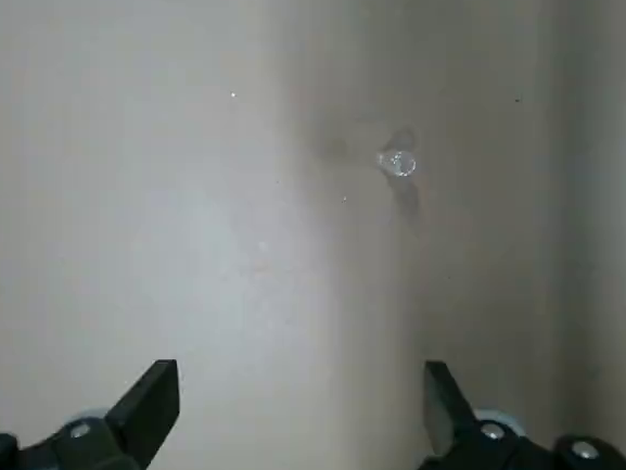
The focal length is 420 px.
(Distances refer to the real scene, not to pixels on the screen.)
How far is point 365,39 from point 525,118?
215 millimetres

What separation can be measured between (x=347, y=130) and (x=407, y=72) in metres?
0.10

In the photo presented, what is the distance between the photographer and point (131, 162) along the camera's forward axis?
511mm

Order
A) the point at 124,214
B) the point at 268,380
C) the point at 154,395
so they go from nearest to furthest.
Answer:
the point at 154,395, the point at 124,214, the point at 268,380

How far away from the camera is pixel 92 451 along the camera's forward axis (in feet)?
0.30

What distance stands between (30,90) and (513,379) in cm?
71.0

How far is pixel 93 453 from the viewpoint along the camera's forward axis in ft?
0.30

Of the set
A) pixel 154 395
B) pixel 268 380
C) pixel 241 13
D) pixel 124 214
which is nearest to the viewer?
pixel 154 395

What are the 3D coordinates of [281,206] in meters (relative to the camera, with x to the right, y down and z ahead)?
(-0.038, -0.035, 0.522)

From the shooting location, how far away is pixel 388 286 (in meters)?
0.54

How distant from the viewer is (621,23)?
47.5cm

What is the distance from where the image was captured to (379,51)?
0.48m

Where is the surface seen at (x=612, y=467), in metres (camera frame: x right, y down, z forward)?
(0.060, 0.047, 0.083)

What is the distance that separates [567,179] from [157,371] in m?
0.55

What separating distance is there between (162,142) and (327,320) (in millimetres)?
298

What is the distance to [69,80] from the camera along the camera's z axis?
0.49 metres

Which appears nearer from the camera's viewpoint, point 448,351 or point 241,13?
point 241,13

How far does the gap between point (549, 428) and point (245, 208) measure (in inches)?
20.06

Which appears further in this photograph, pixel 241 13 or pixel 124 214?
pixel 124 214

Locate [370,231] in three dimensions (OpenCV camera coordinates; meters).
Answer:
(0.072, -0.004, 0.527)

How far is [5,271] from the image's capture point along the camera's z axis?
53.0cm

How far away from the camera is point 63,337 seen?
54.8 cm
